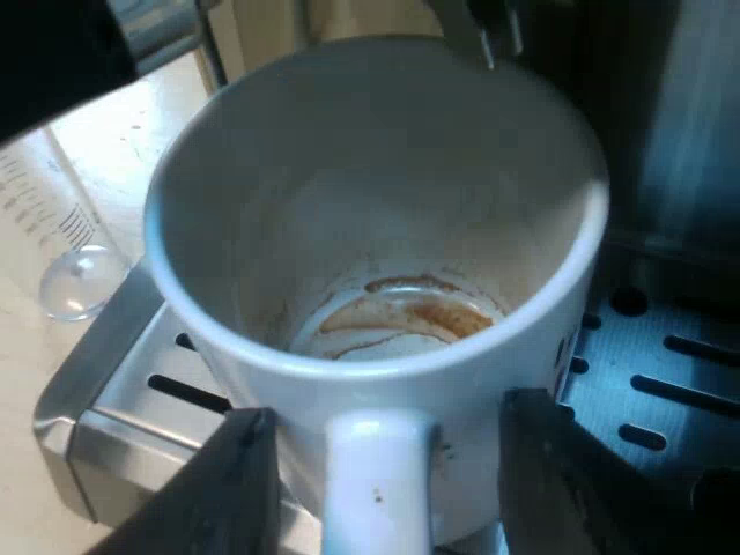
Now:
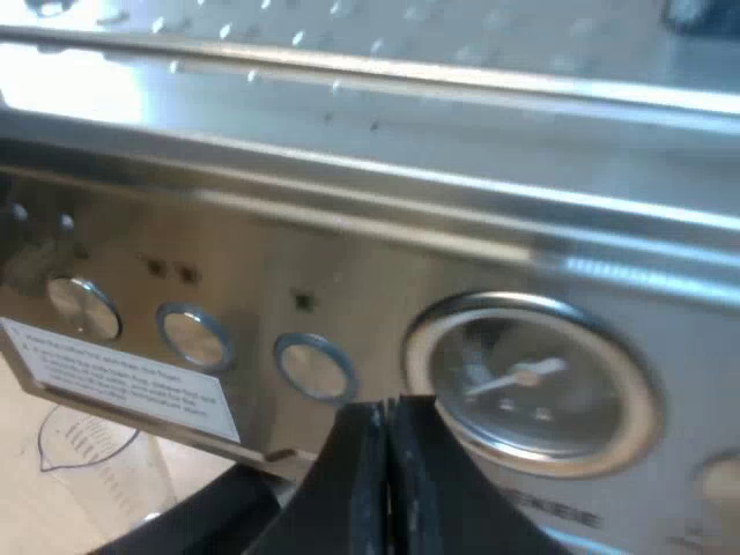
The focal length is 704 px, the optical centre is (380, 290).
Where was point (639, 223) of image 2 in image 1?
out of view
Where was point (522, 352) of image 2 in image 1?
out of view
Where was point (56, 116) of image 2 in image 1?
out of view
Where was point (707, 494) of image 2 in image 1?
out of view
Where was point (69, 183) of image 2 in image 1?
out of view
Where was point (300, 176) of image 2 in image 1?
out of view
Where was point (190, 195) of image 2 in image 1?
out of view
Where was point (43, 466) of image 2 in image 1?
out of view
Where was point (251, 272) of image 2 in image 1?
out of view
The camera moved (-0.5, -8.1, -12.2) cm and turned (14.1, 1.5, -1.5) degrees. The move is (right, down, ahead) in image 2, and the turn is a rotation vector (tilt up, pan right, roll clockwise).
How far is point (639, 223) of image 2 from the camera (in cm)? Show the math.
In image 1: out of view, so can't triangulate
Depth by eye ≈ 10.1 cm
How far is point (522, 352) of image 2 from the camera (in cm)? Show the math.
In image 1: out of view, so can't triangulate
Depth by eye ≈ 12.7 cm
